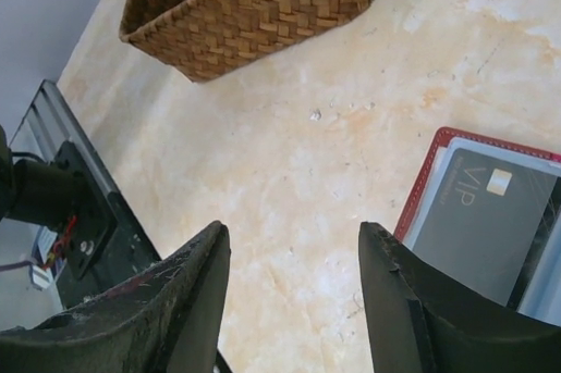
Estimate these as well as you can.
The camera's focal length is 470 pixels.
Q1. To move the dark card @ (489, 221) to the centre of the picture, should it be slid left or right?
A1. left

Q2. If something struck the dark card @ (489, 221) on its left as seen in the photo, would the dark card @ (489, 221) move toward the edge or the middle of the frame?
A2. the edge

